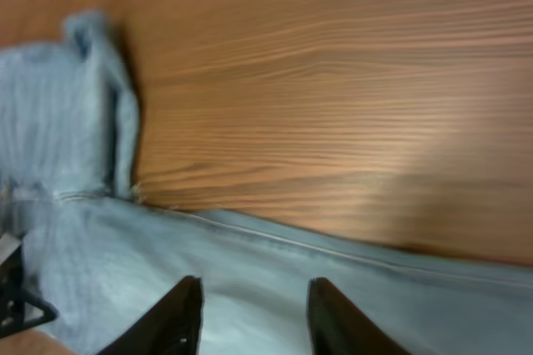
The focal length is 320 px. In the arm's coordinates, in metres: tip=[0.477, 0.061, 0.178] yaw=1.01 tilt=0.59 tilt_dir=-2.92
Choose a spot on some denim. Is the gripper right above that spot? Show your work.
Denim: pixel (44, 107)
Spot straight below the gripper: (352, 214)
Gap right in the picture ~ -0.372 m
Gap up in the picture ~ 0.115 m
Picture right, in the arm's axes = (cos(yaw), sin(yaw)) = (cos(1.01), sin(1.01)) = (0.532, 0.847)
Picture up, in the arm's axes = (-sin(yaw), cos(yaw)) = (-0.847, 0.532)
Move = gap right * picture right + gap up * picture up = -0.372 * (0.532, 0.847) + 0.115 * (-0.847, 0.532) = (-0.295, -0.254) m
Goal = tip + move = (0.477, 0.061) + (-0.295, -0.254) = (0.182, -0.193) m
Distance to move = sqrt((-0.295)**2 + (-0.254)**2) = 0.389 m
Lined up (within 0.02 m)? 0.389 >= 0.02, so no
